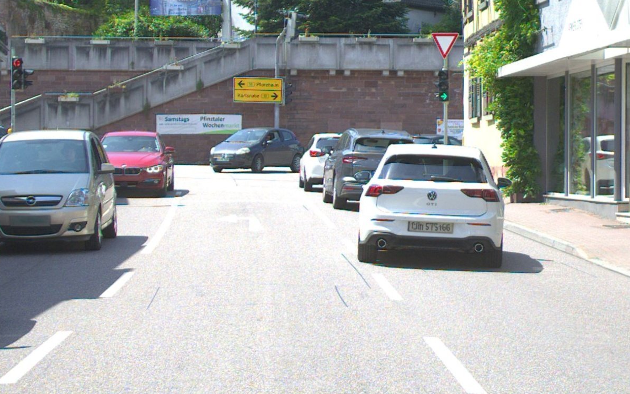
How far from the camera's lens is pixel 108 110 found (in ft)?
243

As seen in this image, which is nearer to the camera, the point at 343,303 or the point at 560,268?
the point at 343,303

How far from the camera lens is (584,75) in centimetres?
3455

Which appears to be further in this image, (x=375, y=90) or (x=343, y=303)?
(x=375, y=90)

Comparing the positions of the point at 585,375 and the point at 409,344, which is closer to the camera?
the point at 585,375

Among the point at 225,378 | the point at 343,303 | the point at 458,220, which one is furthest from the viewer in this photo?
the point at 458,220

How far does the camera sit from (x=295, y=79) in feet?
242

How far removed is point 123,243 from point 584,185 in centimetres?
1221

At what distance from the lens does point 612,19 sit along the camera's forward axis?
91.6 ft

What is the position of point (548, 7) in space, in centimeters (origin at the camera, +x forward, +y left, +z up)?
(3661, -476, 385)

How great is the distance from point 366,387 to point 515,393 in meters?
0.92

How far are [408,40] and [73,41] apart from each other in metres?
14.3

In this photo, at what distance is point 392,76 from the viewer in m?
74.8

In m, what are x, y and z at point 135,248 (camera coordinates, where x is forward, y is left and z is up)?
(24.08, 2.39, -0.68)

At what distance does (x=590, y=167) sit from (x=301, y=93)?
3731 centimetres

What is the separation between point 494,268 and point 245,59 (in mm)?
53754

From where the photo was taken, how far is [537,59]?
3669 cm

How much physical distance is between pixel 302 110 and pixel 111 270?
5445cm

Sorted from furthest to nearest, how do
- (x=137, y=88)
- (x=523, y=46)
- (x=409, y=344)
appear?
(x=137, y=88)
(x=523, y=46)
(x=409, y=344)

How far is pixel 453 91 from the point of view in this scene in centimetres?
7495

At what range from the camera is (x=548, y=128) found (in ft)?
121

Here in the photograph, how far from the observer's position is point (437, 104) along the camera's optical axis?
7488 centimetres

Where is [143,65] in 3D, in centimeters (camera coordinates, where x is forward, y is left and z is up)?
(7689, 730, 556)
